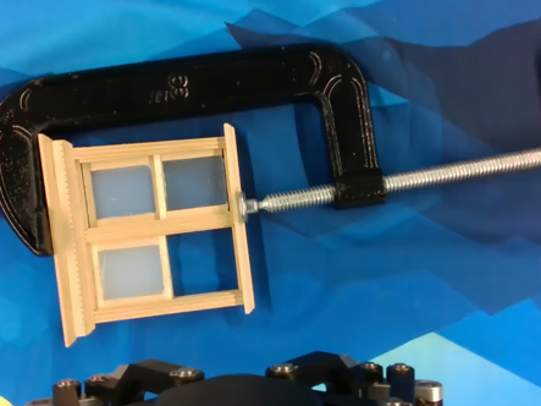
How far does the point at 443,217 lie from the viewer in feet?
1.50

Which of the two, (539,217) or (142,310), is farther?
(539,217)

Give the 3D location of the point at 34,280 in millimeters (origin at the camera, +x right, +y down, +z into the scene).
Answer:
(-190, 62, 435)

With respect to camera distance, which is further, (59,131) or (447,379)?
(447,379)

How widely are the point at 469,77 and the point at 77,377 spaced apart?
398 mm

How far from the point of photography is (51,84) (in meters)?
0.42

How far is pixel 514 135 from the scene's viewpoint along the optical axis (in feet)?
1.51

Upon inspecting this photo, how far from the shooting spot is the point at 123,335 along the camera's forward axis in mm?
440

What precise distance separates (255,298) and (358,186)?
0.12 m

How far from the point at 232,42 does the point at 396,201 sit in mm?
184

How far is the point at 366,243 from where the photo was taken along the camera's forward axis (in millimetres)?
452

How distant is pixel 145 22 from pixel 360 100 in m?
0.18

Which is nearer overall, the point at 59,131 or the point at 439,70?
the point at 59,131

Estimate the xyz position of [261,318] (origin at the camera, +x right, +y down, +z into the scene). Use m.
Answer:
(-0.007, 0.094, 0.447)

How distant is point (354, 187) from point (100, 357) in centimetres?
24.4

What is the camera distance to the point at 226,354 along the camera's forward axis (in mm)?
445

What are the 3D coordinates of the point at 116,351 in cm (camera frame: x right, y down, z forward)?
(-12.5, 12.0, 44.0)

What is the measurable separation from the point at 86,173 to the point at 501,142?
1.098 ft

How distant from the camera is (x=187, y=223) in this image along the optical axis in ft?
1.43

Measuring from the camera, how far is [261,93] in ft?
1.43

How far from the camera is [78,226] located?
0.42 meters
